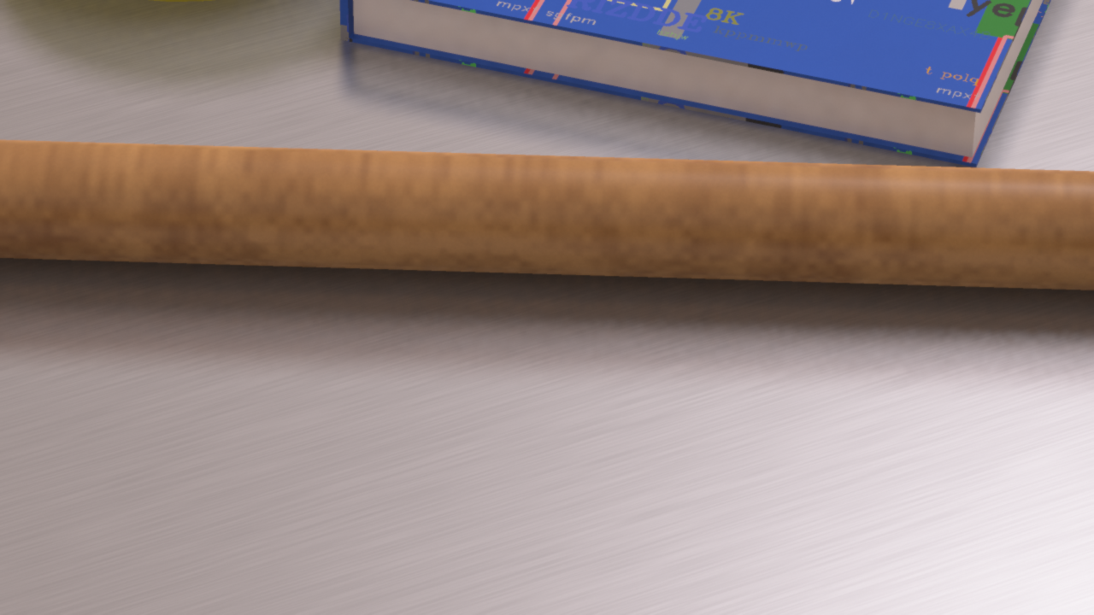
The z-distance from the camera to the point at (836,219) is 36in.
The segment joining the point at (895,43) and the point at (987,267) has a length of 3in.
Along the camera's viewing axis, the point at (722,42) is 38in out.
